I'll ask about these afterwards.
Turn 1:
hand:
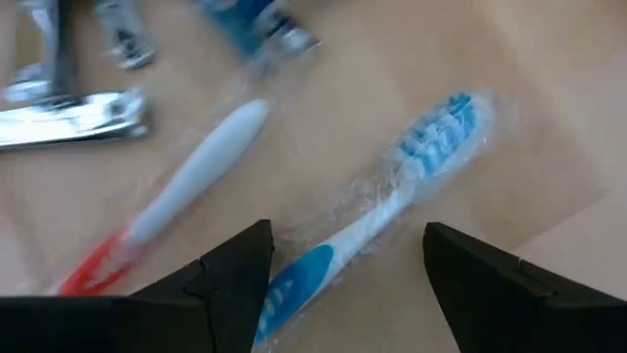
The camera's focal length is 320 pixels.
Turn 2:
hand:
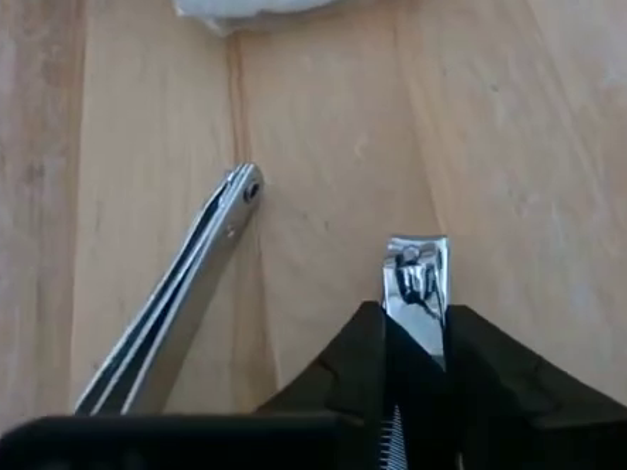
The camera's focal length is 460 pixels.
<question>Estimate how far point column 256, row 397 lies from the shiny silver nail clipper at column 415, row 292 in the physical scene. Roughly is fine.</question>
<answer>4 cm</answer>
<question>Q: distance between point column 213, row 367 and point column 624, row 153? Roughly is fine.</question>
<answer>11 cm</answer>
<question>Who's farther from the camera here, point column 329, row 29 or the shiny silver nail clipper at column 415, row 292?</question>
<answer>point column 329, row 29</answer>
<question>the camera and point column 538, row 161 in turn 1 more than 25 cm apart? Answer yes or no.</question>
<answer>no</answer>
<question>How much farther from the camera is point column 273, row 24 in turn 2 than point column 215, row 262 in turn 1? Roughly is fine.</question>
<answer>5 cm</answer>
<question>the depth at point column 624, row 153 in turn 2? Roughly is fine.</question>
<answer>11 cm</answer>
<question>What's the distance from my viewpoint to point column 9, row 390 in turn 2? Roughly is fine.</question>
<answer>10 cm</answer>
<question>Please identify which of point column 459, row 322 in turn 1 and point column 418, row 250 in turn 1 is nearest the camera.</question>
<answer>point column 459, row 322 in turn 1</answer>
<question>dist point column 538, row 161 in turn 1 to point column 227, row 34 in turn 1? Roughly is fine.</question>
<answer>12 cm</answer>
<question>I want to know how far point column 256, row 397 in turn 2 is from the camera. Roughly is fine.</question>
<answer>9 cm</answer>
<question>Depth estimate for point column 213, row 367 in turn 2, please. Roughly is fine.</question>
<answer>9 cm</answer>
